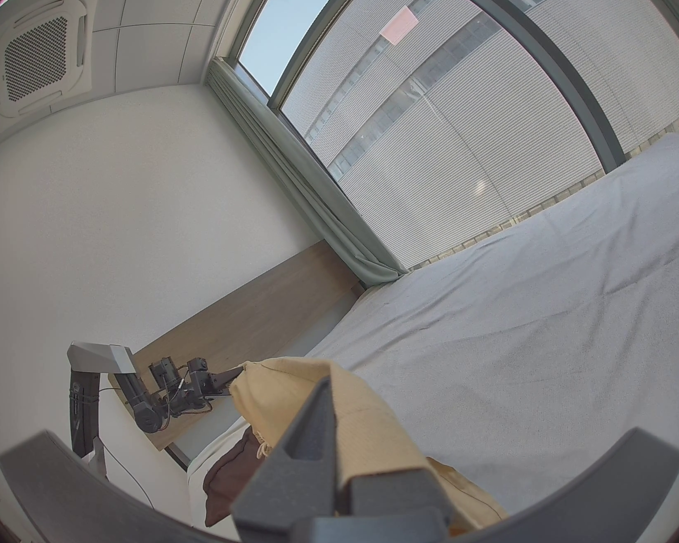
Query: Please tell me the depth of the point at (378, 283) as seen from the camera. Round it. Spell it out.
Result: one hundred thirty-seven centimetres
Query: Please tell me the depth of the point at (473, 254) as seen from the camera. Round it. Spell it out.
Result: eighty-five centimetres
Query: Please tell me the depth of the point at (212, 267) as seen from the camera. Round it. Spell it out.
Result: one hundred three centimetres
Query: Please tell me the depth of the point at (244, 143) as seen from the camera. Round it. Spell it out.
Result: one hundred forty-five centimetres
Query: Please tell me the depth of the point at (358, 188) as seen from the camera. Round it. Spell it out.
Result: one hundred thirty-five centimetres
